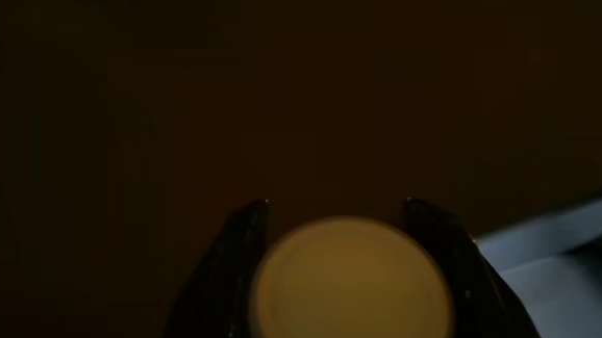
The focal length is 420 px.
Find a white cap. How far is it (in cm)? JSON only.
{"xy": [352, 310], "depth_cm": 6.8}
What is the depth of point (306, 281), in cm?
7.1
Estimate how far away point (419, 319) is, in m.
0.067
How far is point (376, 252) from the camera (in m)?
0.074
